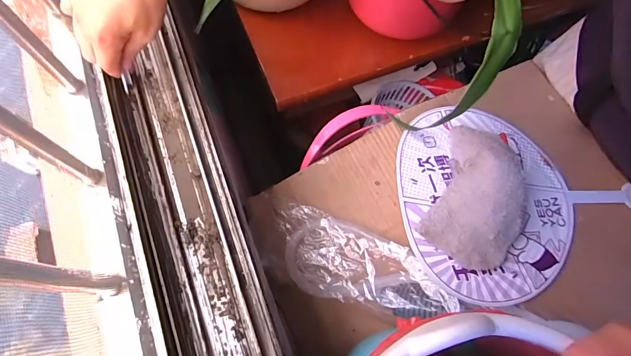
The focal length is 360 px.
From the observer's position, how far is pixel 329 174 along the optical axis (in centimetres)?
56.7

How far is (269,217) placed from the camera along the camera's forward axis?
1.837ft

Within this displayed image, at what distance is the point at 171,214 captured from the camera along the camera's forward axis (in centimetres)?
38.2

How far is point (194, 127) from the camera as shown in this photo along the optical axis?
0.418 m

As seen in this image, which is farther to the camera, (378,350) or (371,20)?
(371,20)

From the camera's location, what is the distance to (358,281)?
51.1 centimetres

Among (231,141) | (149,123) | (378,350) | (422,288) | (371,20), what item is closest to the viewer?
(378,350)

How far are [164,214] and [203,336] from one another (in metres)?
0.130

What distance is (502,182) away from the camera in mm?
427

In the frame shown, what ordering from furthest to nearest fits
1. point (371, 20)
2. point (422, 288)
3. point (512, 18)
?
1. point (371, 20)
2. point (422, 288)
3. point (512, 18)

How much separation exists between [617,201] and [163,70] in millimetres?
644

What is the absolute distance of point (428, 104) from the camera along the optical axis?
544 mm

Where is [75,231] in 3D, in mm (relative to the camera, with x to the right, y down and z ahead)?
(-280, 62, 420)

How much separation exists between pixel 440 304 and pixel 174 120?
0.388 metres

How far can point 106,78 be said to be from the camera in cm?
40.6

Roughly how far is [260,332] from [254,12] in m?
0.520

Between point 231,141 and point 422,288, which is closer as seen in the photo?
point 422,288

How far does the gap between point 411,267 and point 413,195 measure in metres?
0.096

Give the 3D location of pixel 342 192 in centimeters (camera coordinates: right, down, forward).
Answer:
(4.2, 2.3, 56.1)

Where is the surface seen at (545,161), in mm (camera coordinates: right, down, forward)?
(332, -24, 520)

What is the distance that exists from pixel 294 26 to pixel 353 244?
391mm

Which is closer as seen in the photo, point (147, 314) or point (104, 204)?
point (147, 314)

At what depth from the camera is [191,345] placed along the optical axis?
0.351m
